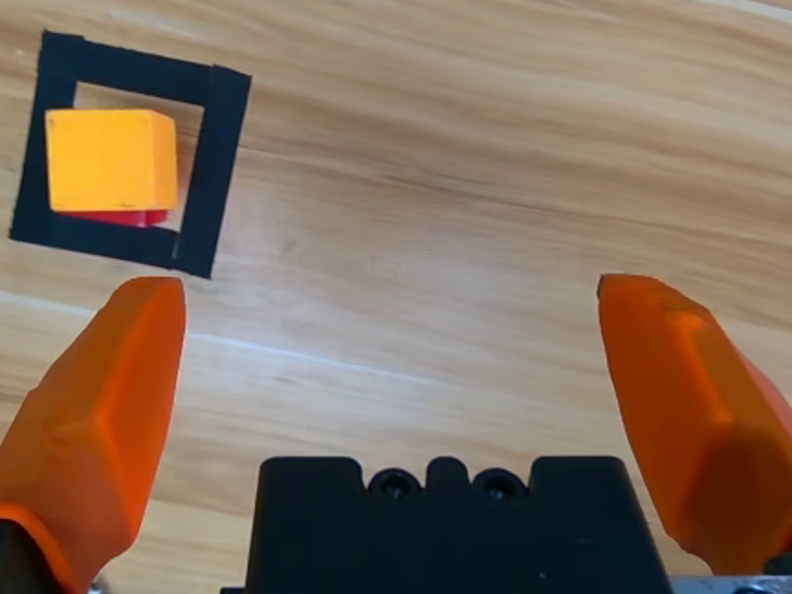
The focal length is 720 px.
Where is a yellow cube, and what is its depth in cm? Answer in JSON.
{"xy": [110, 154], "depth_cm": 27.4}
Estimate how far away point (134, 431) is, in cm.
11.2
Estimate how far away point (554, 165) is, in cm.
36.0
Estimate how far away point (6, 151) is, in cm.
35.0
